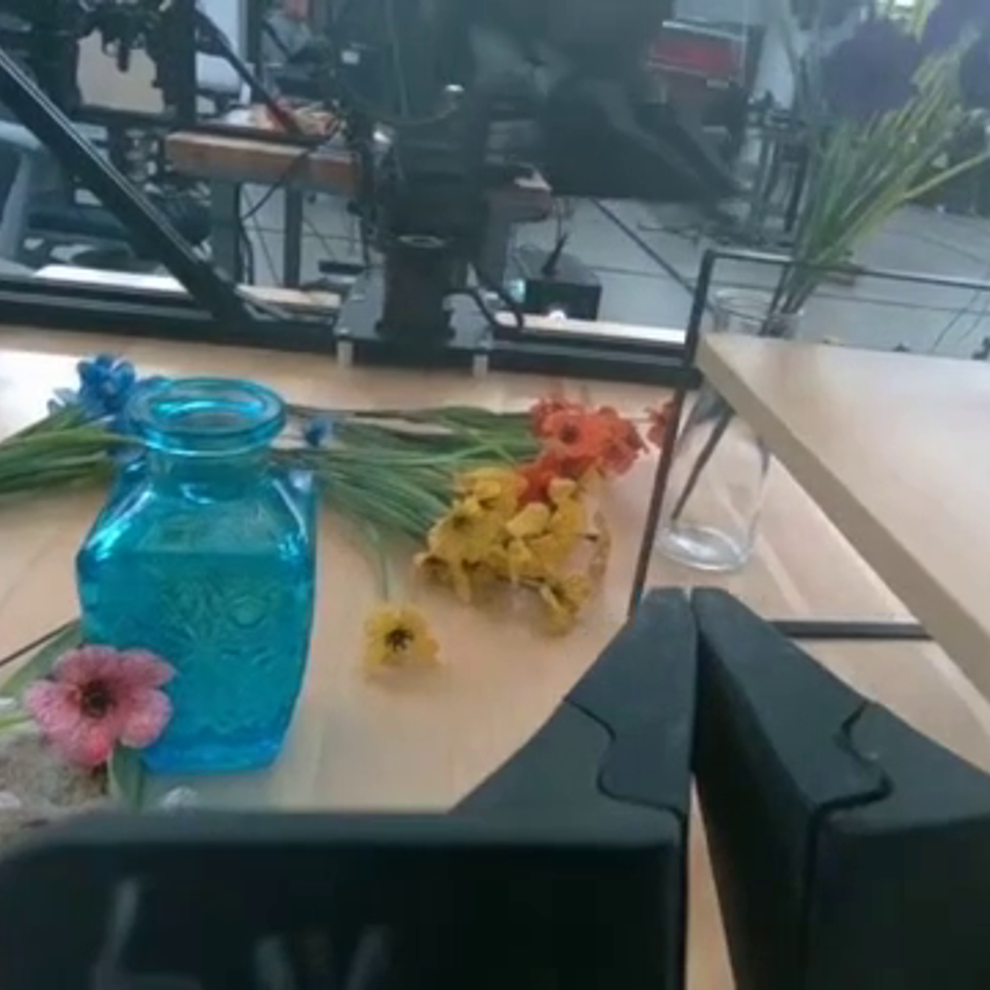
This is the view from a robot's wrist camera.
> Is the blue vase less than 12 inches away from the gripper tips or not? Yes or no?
yes
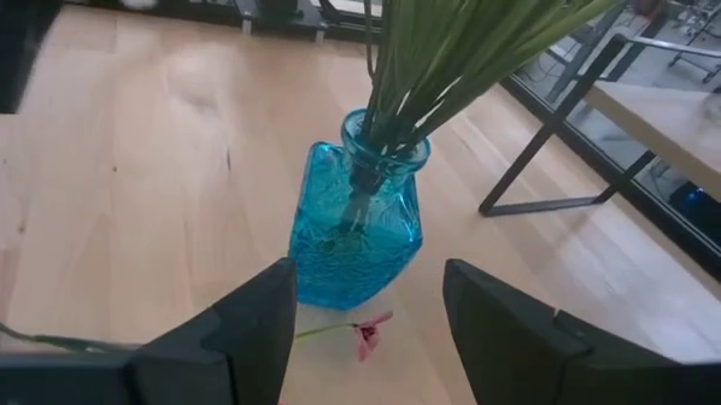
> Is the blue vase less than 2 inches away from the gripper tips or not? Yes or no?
no
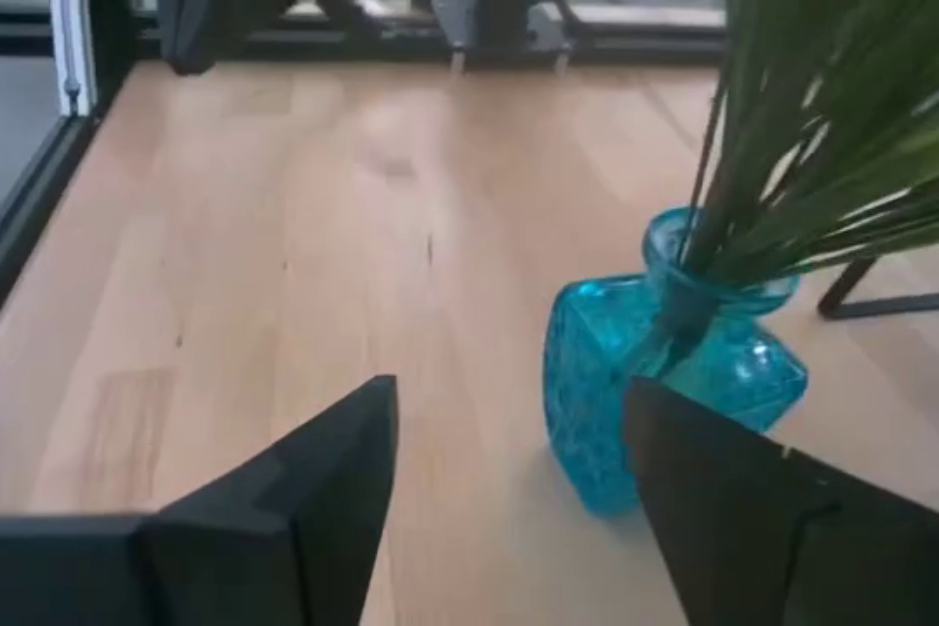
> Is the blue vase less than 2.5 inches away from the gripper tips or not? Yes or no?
no
